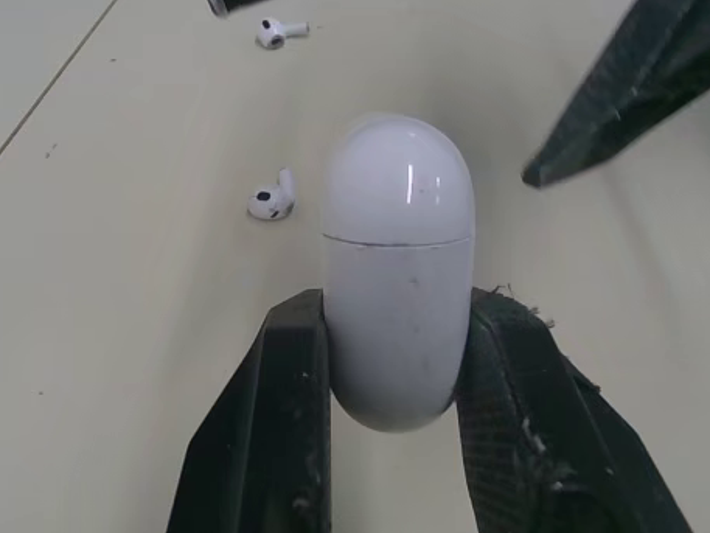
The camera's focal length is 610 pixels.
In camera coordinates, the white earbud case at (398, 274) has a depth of 74 mm.
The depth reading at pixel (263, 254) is 236 mm.
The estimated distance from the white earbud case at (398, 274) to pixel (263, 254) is 167 mm.
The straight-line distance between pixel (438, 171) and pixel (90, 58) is 308 mm.
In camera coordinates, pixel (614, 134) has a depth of 87 mm.
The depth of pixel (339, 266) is 79 mm.
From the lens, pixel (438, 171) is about 78 mm away.
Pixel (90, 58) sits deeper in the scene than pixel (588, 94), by 236 mm.
